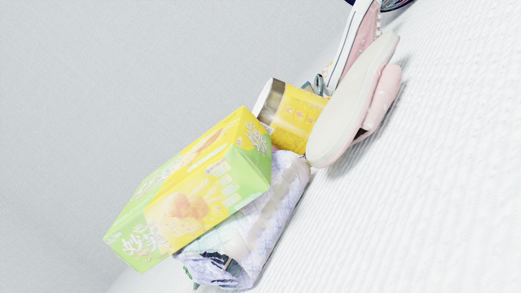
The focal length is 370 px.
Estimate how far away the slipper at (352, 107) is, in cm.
50.4
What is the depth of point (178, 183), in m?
0.46
